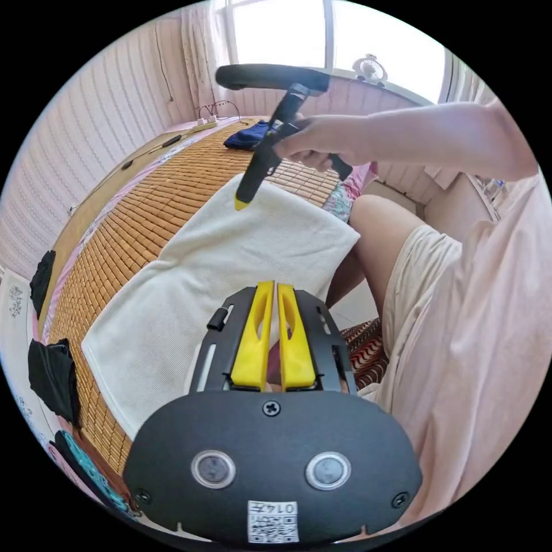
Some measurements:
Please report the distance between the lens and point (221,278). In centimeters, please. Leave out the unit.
28.6
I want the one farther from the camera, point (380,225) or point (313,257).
point (380,225)
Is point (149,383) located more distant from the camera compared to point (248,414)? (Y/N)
Y
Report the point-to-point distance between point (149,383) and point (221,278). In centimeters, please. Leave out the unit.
24.5
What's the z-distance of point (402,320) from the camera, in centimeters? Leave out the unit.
23.5
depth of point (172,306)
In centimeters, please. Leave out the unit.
25.9
